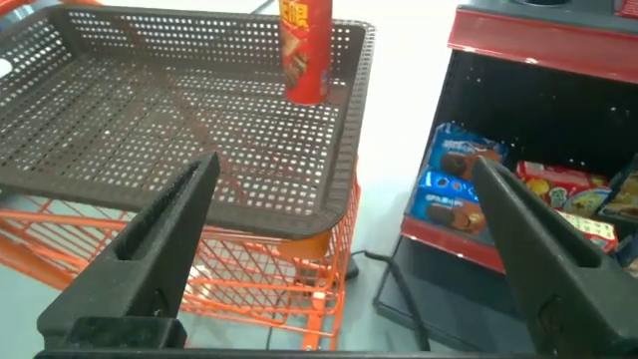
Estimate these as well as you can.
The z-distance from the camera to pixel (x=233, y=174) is 0.380 meters.
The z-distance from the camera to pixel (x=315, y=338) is 0.885 meters.
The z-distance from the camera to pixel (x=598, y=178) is 0.598 meters.
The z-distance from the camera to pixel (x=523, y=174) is 0.611 meters.
